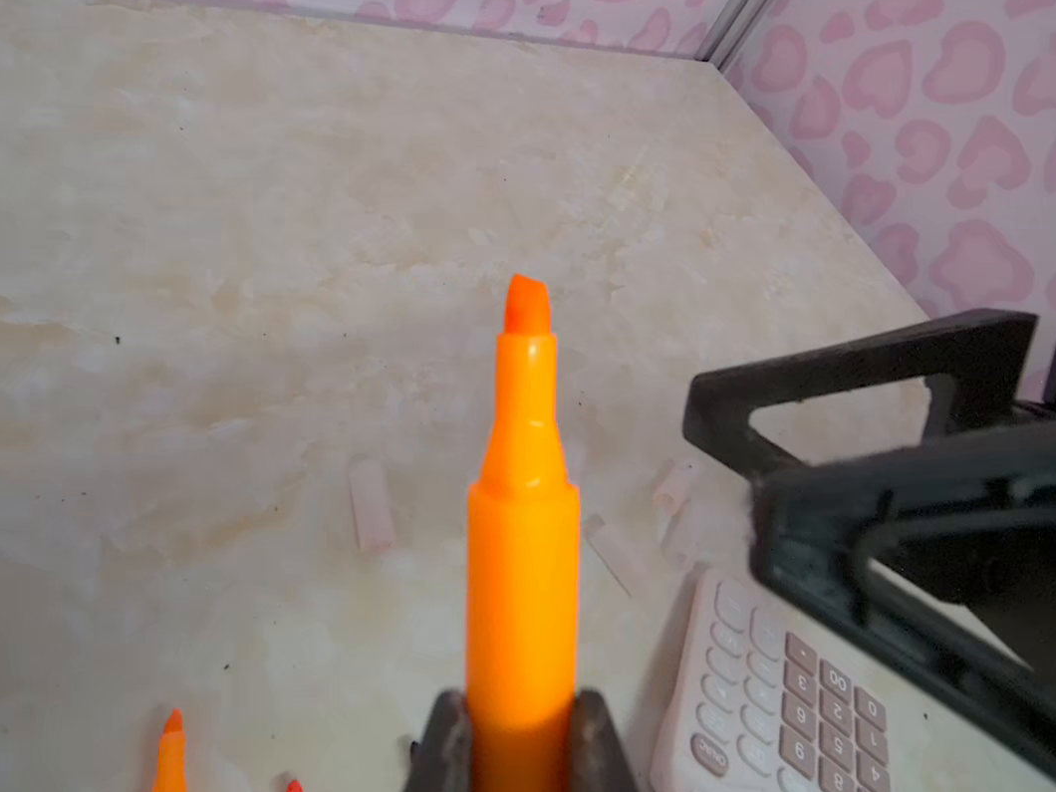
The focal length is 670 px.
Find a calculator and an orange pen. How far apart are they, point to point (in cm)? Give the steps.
Calculator: at (775, 732), depth ≈ 30.1 cm
Orange pen: at (523, 500), depth ≈ 8.5 cm
Gap in the image plane ≈ 18.5 cm
Depth gap = 30.1 - 8.5 = 21.6 cm
Straight-line distance = √(gap in the image plane² + depth gap²) = √(18.5² + 21.6²) = 28.4 cm
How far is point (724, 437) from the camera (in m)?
0.16
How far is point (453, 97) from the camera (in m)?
0.53
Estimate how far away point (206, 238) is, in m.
0.35
